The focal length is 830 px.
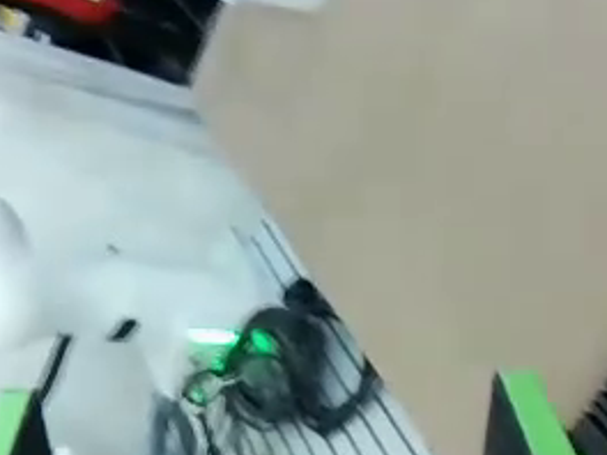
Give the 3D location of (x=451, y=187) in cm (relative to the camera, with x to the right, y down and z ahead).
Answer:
(11.2, -2.9, 61.8)

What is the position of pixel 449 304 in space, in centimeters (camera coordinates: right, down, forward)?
(10.6, 5.7, 59.8)

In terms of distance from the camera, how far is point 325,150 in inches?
30.39

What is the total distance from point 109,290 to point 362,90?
42.7 cm

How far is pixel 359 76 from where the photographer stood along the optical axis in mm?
747

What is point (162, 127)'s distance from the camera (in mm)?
2198

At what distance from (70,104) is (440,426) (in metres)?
1.72

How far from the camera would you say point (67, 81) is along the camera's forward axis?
7.130 ft

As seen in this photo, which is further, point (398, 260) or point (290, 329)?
point (290, 329)

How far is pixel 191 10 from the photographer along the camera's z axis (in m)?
2.28

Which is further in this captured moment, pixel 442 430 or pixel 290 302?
pixel 290 302

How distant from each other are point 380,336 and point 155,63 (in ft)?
6.50

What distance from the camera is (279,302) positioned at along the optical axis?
1029 millimetres

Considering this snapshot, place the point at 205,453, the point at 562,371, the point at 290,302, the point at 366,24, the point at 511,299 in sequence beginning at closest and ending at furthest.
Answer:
1. the point at 562,371
2. the point at 511,299
3. the point at 366,24
4. the point at 290,302
5. the point at 205,453

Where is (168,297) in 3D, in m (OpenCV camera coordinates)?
(-0.166, 0.088, 1.018)

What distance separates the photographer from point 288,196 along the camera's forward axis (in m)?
0.81

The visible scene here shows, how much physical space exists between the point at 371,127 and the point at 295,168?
0.390 feet

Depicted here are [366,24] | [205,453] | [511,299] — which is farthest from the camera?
[205,453]

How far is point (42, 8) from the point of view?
2066mm

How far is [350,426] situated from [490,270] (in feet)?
1.19

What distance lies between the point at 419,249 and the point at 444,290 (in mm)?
47

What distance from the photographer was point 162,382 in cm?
105.7

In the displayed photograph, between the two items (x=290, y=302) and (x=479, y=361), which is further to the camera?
(x=290, y=302)
